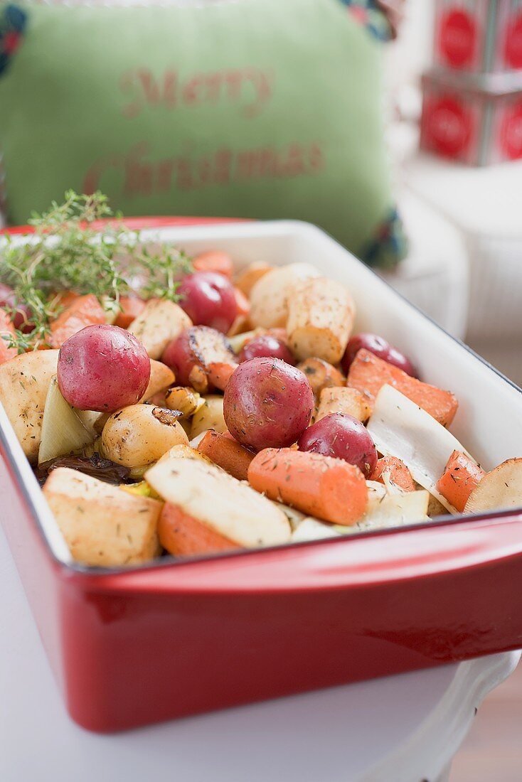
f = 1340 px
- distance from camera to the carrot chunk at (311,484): 52.8 centimeters
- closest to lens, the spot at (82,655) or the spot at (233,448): The spot at (82,655)
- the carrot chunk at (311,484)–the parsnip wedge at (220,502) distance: 4.0 centimeters
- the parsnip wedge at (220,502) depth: 51.0 centimeters
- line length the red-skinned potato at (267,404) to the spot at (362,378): 10.9 centimeters
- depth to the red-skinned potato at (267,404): 57.3 centimeters
